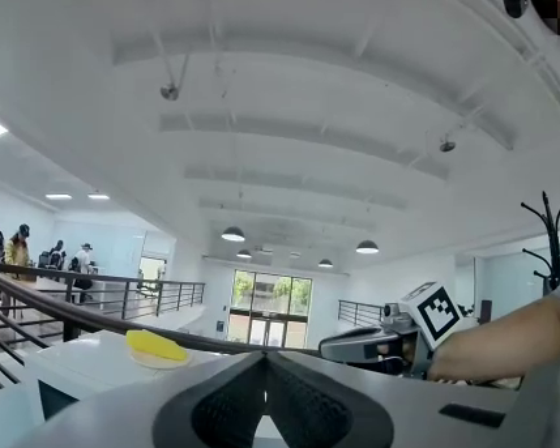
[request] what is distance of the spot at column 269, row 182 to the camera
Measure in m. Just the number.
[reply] 4.57
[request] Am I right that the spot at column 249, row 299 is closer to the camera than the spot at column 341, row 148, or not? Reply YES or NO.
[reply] NO
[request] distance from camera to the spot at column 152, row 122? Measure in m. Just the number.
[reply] 2.86
